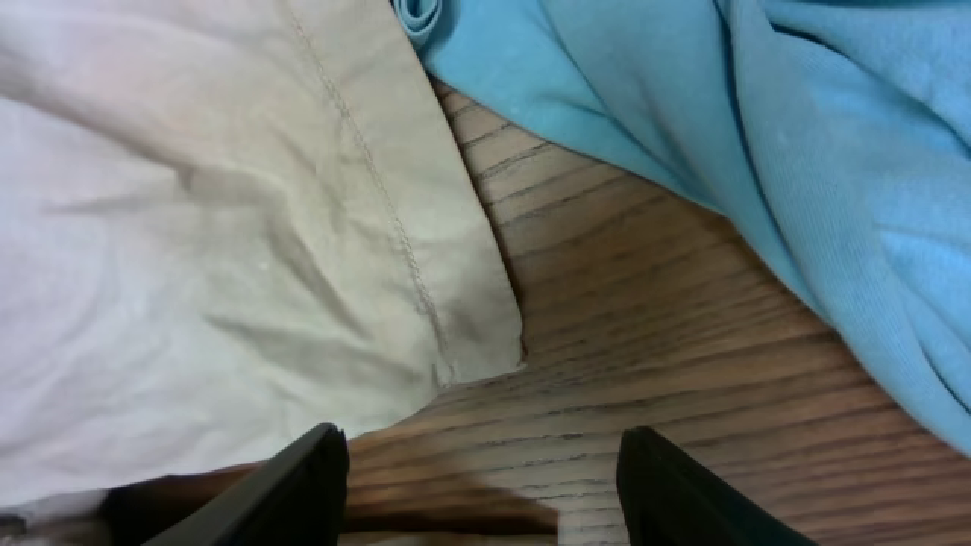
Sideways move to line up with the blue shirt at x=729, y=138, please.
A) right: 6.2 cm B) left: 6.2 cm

A

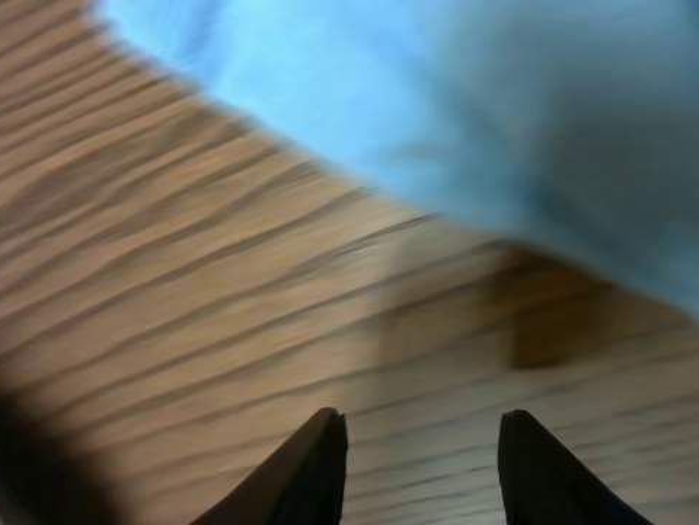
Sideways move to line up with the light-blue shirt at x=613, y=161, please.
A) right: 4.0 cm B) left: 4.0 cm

A

